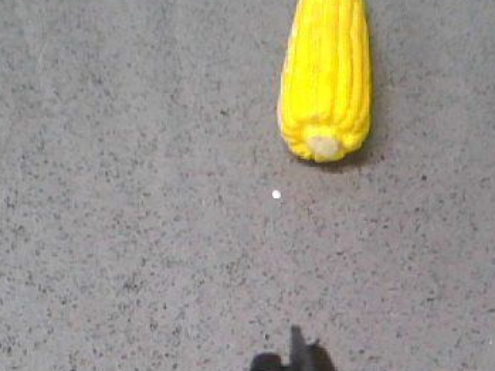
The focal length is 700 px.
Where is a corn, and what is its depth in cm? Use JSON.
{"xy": [324, 92], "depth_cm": 37.0}
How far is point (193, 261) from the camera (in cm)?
35.2
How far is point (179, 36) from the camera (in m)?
0.48
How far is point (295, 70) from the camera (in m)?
0.39
